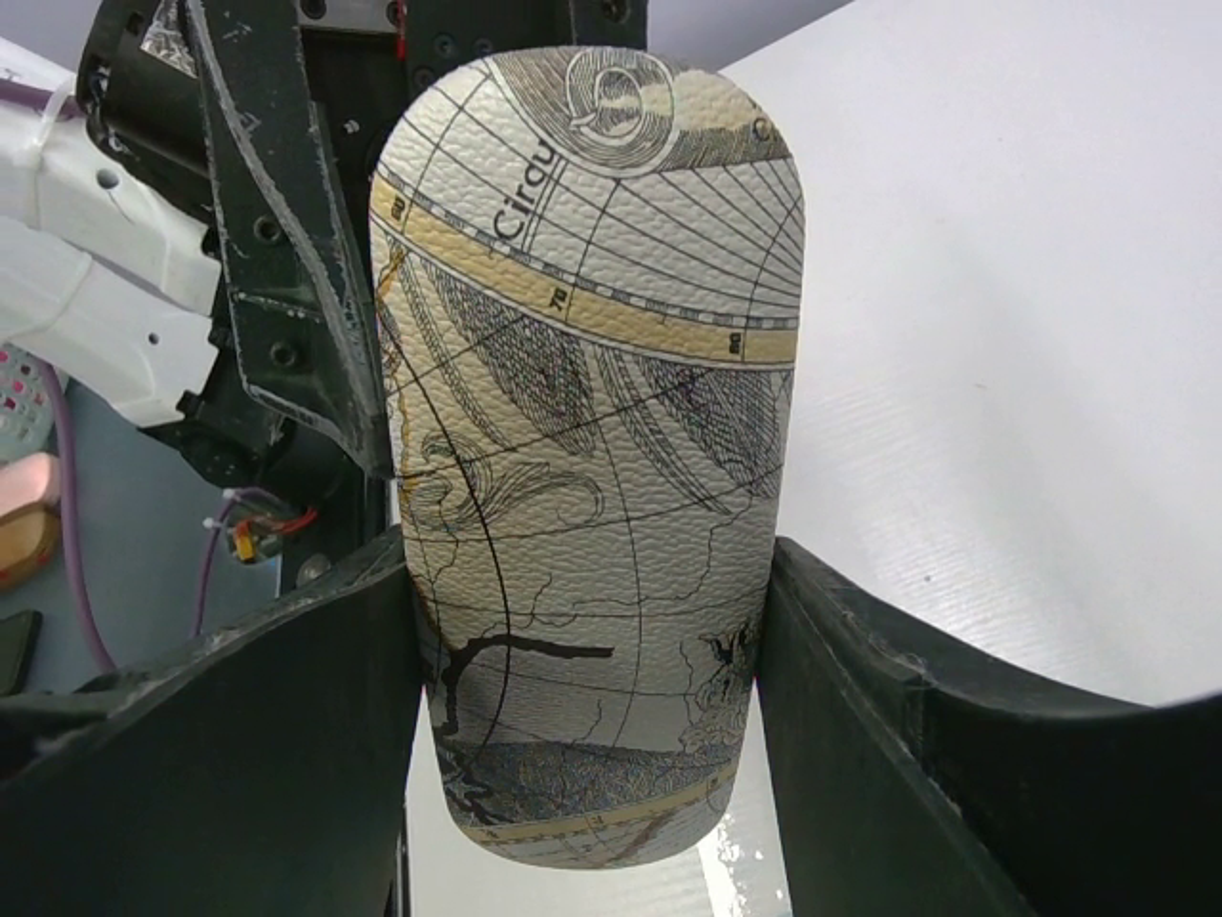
> need width of the oval map-patterned case
[cm] A rough figure will do. Just the number.
6
> Okay, and how long is the oval map-patterned case in cm? A rough figure will do. Just the number.
13
